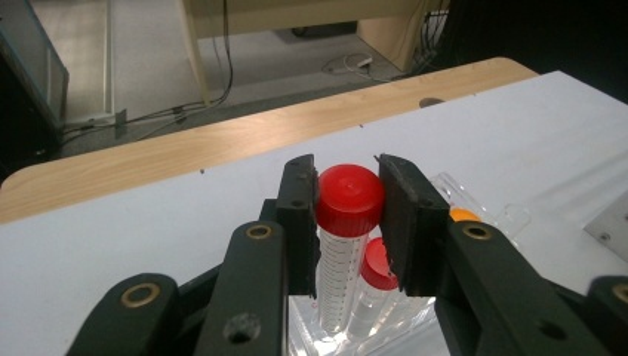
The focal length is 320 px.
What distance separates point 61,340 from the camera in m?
0.22

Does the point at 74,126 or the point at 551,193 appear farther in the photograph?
the point at 74,126

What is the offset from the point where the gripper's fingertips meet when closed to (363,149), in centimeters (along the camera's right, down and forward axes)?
(4.9, -3.6, 26.8)

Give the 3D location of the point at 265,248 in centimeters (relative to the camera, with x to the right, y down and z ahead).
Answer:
(-1.0, 1.5, 6.7)

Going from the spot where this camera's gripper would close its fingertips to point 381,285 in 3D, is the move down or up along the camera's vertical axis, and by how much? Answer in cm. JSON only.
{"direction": "down", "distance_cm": 3.9}

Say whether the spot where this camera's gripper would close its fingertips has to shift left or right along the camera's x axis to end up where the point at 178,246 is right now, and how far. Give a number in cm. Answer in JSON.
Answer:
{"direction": "left", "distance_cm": 12.7}

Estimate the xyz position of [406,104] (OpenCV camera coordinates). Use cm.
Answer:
(14.1, -11.2, 48.8)

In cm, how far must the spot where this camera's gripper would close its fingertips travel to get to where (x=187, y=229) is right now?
22.4

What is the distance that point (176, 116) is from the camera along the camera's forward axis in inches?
60.99

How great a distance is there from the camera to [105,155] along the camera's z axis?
1.253 ft

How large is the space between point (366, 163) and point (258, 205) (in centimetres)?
13.0

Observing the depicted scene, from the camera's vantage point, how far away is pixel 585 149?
15.70 inches

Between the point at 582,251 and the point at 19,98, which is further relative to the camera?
the point at 19,98

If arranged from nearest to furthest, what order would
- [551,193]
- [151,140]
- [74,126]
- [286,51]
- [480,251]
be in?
[480,251] → [551,193] → [151,140] → [74,126] → [286,51]

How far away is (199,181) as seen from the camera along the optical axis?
0.33m

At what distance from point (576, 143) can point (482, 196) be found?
0.610 ft

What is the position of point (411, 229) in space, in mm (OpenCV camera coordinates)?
(24, 12, 79)

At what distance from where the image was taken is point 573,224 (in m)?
0.32

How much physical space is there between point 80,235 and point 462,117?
1.490 ft

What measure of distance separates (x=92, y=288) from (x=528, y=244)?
14.86 inches

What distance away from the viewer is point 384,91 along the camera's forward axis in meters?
0.51

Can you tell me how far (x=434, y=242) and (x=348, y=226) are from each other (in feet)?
0.09

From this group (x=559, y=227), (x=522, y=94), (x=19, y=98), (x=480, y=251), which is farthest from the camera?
(x=19, y=98)

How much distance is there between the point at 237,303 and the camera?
0.05 m

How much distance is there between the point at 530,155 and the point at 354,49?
1.93 meters

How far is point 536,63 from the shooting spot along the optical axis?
108.0 centimetres

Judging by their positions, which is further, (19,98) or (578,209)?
(19,98)
